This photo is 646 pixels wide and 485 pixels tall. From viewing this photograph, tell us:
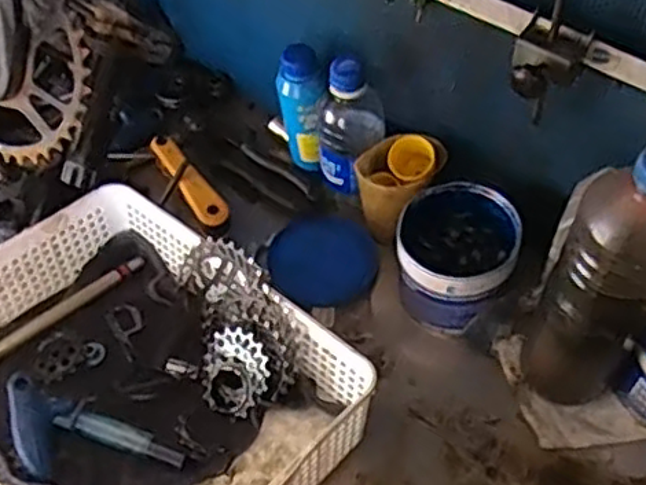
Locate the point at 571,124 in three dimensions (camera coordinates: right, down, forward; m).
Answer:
(0.194, -0.092, 0.621)

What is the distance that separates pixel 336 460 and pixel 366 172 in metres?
0.258

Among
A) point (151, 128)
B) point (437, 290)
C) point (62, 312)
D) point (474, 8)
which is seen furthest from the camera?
point (151, 128)

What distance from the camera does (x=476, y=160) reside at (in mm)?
718

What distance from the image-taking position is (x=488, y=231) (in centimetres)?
70.5

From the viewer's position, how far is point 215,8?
32.61 inches

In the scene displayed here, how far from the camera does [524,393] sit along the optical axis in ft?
2.166

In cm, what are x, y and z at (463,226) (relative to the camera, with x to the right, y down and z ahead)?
(12.6, -1.5, 71.0)

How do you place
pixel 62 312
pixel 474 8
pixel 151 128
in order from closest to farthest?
1. pixel 474 8
2. pixel 62 312
3. pixel 151 128

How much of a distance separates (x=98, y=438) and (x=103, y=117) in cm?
24.9

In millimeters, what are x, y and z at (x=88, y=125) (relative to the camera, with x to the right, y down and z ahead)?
(-171, -85, 580)

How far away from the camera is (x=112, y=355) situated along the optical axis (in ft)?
2.259

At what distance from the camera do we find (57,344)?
68.1 cm

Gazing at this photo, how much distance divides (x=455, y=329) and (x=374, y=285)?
9.9 centimetres

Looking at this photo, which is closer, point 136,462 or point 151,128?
point 136,462

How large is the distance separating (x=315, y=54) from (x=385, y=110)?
0.082 metres

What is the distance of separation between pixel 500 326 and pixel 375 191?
0.529 feet

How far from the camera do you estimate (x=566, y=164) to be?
2.122 feet

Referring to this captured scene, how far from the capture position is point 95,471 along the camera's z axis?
23.92 inches

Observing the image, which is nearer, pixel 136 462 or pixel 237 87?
pixel 136 462

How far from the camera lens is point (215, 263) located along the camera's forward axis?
67.0 cm

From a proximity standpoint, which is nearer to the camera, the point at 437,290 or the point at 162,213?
the point at 437,290

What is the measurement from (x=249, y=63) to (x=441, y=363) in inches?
14.84
